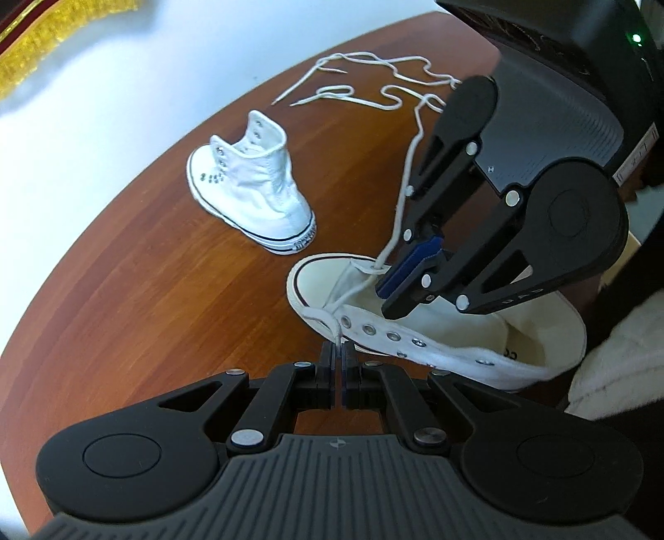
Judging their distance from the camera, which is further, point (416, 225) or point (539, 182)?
point (416, 225)

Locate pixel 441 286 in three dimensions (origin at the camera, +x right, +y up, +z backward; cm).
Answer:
(4.5, -0.8, -13.5)

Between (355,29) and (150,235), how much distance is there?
0.725m

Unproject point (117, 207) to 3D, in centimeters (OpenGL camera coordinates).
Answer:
(-39.2, 10.8, -42.9)

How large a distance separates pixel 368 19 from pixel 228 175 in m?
0.729

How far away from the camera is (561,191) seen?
81mm

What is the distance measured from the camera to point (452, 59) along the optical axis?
1.835 ft

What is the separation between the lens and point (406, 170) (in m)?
0.380

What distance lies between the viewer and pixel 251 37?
48.2cm

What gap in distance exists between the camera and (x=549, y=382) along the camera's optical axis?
233 millimetres

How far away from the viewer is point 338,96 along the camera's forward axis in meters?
0.494

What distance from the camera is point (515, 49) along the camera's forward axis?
3.32 inches

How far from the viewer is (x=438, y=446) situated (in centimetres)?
5.4

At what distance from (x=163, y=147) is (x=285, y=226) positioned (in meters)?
0.402

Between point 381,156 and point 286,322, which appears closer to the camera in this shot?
point 286,322

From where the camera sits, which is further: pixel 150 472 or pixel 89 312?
pixel 89 312

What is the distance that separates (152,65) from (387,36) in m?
0.598

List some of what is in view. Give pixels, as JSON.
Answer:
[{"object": "lace", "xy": [338, 332]}, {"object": "shoe", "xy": [436, 332]}]
